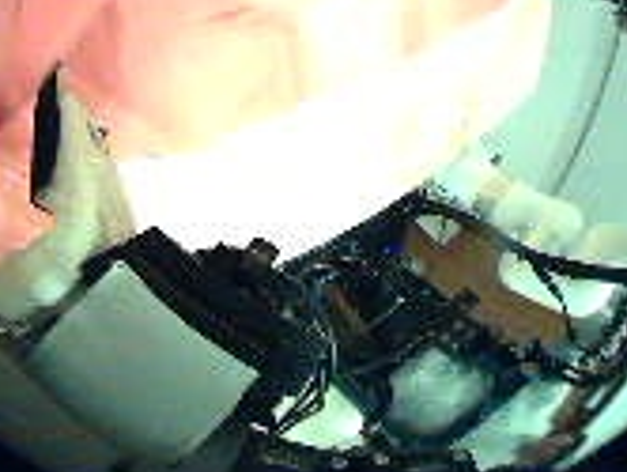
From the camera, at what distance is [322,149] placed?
322 millimetres

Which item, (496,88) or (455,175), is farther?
(455,175)

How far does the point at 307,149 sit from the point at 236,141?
8.4cm

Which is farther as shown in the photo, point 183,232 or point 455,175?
point 455,175

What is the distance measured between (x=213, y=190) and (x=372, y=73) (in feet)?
0.671

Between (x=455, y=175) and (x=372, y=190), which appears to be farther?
(x=455, y=175)

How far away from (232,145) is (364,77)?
0.494 feet

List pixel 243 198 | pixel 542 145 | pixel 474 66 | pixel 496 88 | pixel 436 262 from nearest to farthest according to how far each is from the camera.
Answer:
pixel 243 198
pixel 474 66
pixel 496 88
pixel 542 145
pixel 436 262

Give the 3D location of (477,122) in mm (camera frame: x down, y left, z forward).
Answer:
(-174, -318, 501)

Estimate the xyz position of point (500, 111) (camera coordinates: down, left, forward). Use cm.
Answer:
(-20.5, -40.6, 53.7)

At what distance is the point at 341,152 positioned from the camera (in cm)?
34.4

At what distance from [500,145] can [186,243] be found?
1.525m

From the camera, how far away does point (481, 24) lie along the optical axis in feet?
0.999

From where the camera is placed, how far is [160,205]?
0.940 feet

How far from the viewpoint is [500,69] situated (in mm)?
422

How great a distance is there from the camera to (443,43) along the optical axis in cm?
29.0

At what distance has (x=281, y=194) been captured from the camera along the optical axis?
0.350 meters

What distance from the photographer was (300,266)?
64.0 centimetres

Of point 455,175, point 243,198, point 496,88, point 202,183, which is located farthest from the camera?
point 455,175

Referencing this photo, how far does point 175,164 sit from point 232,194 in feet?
0.247

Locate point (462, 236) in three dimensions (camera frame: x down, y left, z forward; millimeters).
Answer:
(88, -834, 1737)

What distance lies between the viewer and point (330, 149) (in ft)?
1.077

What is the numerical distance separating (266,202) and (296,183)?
0.041m
